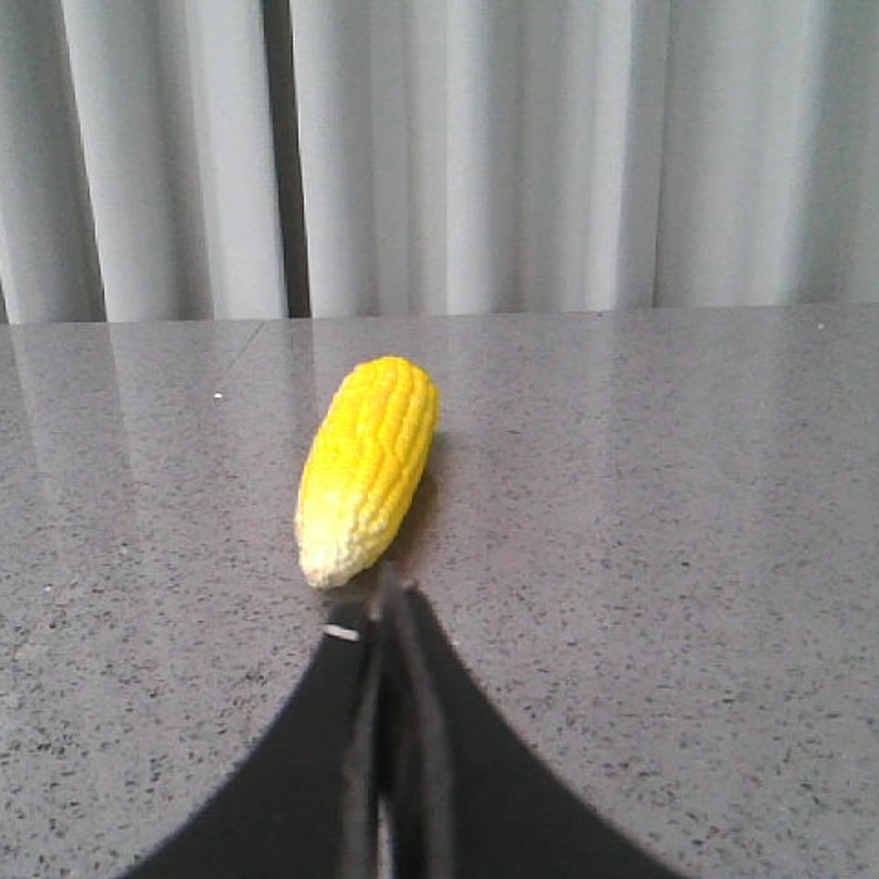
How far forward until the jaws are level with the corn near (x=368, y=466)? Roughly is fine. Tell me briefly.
I'd say 222mm.
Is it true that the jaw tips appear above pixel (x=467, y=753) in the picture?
Yes.
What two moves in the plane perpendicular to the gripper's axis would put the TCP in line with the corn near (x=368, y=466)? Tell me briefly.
Go 4mm left and 69mm down.
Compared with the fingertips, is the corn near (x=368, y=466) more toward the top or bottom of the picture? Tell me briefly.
The corn near (x=368, y=466) is closer to the top edge than the fingertips.
